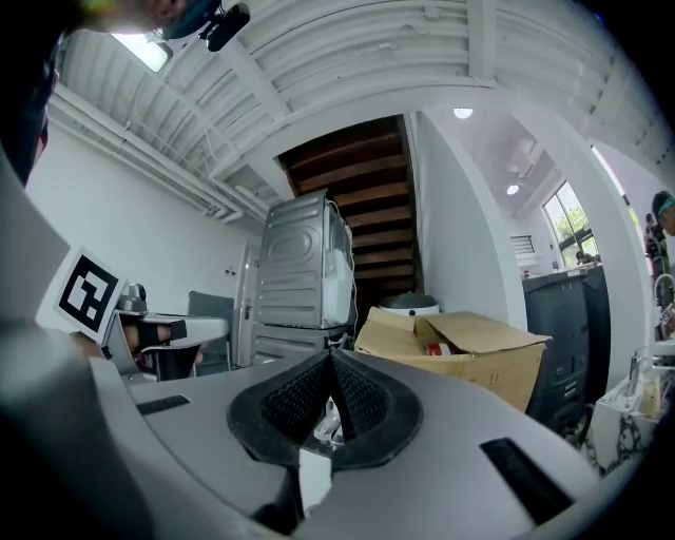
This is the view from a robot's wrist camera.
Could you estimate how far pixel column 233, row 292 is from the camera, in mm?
2119 mm
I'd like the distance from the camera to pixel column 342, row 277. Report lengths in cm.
94 cm
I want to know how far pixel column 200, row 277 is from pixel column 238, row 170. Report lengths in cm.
142 cm
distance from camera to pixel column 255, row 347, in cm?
83 cm
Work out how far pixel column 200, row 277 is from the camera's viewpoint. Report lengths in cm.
167 cm
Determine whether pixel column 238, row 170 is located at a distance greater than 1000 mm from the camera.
yes
